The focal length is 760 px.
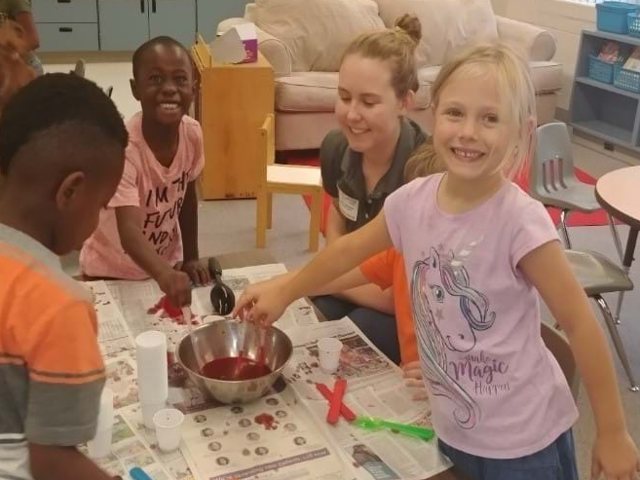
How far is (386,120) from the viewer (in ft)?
5.77

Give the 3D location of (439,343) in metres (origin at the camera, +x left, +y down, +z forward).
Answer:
(-0.19, 0.17, 1.24)

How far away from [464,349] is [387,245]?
251 mm

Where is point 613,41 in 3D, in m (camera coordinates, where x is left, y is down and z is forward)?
(-2.03, -1.38, 5.33)

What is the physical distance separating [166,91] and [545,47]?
4.21 m

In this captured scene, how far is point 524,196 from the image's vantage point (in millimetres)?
1173

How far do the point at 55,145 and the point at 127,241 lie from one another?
92 cm

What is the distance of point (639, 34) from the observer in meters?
5.04

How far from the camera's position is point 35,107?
2.73ft

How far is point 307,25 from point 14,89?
3.82 m

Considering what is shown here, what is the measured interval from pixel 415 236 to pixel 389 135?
0.58 metres

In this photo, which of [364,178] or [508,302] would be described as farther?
[364,178]

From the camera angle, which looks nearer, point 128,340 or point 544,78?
point 128,340

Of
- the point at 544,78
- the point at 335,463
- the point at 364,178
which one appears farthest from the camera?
the point at 544,78

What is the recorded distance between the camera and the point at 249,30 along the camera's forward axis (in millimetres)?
4170

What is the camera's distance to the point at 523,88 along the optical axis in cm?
118

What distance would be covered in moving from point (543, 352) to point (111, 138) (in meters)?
0.76

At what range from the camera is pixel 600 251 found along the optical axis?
375 centimetres

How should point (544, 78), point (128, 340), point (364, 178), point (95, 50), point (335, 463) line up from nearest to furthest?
point (335, 463)
point (128, 340)
point (364, 178)
point (544, 78)
point (95, 50)

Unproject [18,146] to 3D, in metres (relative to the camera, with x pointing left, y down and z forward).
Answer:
(0.33, -0.10, 0.82)

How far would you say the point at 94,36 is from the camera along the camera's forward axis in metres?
7.00

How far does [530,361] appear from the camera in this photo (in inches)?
47.4
